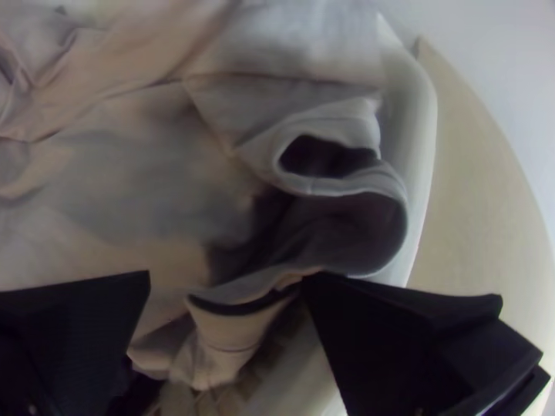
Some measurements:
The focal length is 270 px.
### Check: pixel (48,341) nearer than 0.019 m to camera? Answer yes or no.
No

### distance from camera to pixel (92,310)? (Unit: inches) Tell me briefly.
The camera is separated from pixel (92,310) by 2.3 in.

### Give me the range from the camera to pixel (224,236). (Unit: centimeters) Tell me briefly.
Pixel (224,236) has a depth from the camera of 11.9 cm.

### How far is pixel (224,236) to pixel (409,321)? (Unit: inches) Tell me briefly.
Straight-line distance, pixel (224,236) to pixel (409,321): 3.4 in.

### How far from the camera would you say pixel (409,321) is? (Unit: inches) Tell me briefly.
The camera is separated from pixel (409,321) by 2.2 in.

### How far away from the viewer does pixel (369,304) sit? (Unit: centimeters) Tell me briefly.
The camera sees pixel (369,304) at a depth of 7.2 cm.

